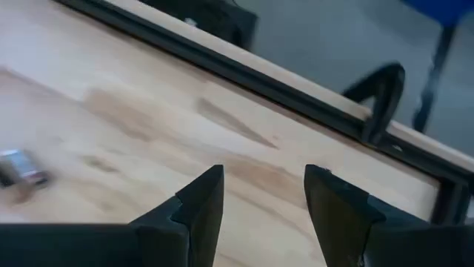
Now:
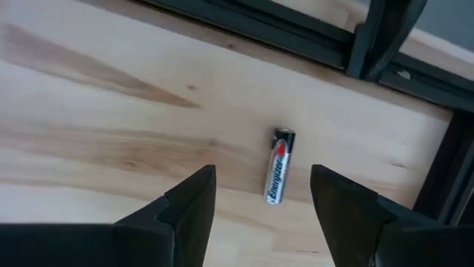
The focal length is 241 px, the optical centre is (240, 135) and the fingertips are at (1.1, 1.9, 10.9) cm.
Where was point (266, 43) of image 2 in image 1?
[316, 119]
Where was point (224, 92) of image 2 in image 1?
[291, 142]
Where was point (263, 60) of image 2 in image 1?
[314, 129]
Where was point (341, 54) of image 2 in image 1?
[356, 129]
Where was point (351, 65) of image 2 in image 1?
[363, 136]
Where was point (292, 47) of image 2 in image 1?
[329, 123]
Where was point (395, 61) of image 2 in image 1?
[390, 139]
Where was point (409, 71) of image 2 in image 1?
[400, 146]
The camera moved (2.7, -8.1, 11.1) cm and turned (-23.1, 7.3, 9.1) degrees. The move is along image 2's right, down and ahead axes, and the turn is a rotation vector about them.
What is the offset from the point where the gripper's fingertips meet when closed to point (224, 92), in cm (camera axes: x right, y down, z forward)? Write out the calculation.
Match in image 1: (291, 142)
Lens distortion: small
Without the rotation = (291, 142) rotated by (23.1, -7.3, -9.1) degrees = (254, 35)
Disparity in y = 35 - 92 = -57 px
Pixels from centre = 35 - 135 = -100 px
Depth = (focal length * move down - pixels from centre * move ahead) / disparity = (241 * (-8.1) - (-100) * 11.1) / (-57) = (-1952.1 - (-1110)) / (-57) = -842.1 / (-57) = 14.8 cm
Right of the camera = (x - centre x) * depth / focal length = (224 - 240) * 14.8 / 241 = -1.0 cm
Down from the camera = (y - centre y) * depth / focal length = (92 - 135) * 14.8 / 241 = -2.6 cm
Offset = (right, down, depth) - fingertips = (-1.0, -2.6, 14.8) - (1.1, 1.9, 10.9) = (-2.1, -4.5, 3.9) cm
Would closing now pinch that exact spot? no
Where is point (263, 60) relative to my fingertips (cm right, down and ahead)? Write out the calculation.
Match in image 1: (314, 129)
Lens distortion: small
Without the rotation = (314, 129) rotated by (23.1, -7.3, -9.1) degrees = (277, 17)
Disparity in y = 17 - 60 = -43 px
Pixels from centre = 17 - 135 = -118 px
Depth = (focal length * move down - pixels from centre * move ahead) / disparity = (241 * (-8.1) - (-118) * 11.1) / (-43) = (-1952.1 - (-1309.8)) / (-43) = -642.3 / (-43) = 14.9 cm
Right of the camera = (x - centre x) * depth / focal length = (263 - 240) * 14.9 / 241 = 1.4 cm
Down from the camera = (y - centre y) * depth / focal length = (60 - 135) * 14.9 / 241 = -4.6 cm
Offset = (right, down, depth) - fingertips = (1.4, -4.6, 14.9) - (1.1, 1.9, 10.9) = (0.3, -6.5, 4.0) cm
Would closing now pinch that exact spot? no
